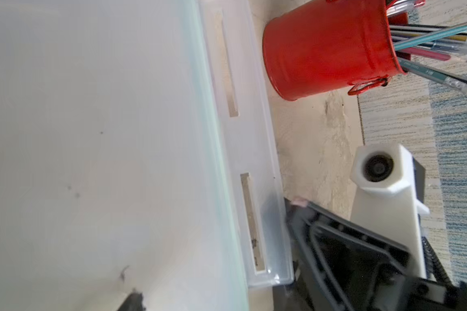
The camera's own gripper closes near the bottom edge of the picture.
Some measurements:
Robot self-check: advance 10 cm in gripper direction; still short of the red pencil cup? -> yes
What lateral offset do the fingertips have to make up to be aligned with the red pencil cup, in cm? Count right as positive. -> +10.2
